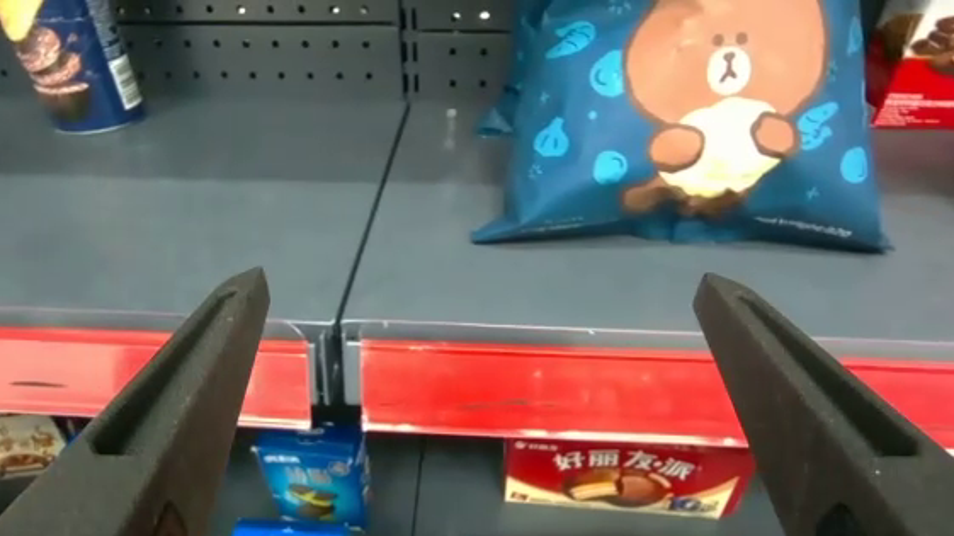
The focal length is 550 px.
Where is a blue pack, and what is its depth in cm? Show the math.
Position in the image: (692, 138)
Edge pixels: (516, 118), (868, 126)
Size in the image = sqrt((868 - 516)^2 + (126 - 118)^2) = 352 px
True size ≈ 16.3 cm
Depth = focal length * true size / size in the image = 550 * 16.3 / 352 = 25.5 cm
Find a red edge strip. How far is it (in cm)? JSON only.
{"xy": [442, 388], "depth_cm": 24.3}
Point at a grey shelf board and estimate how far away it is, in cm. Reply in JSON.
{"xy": [473, 528], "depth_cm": 61.4}
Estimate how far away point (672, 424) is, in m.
0.240
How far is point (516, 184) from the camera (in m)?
0.283
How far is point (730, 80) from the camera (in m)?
0.249
